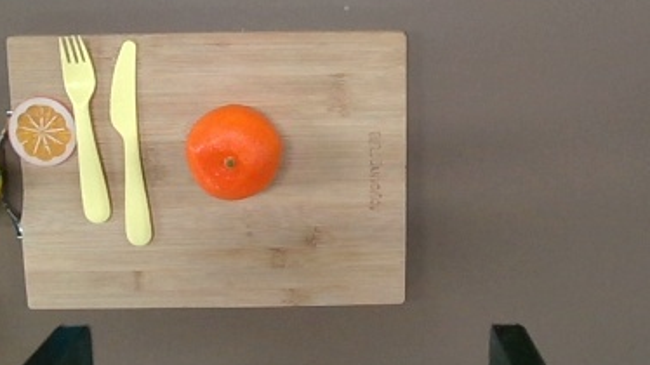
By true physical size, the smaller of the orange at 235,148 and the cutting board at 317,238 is the orange.
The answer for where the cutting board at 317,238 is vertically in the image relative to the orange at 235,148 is down.
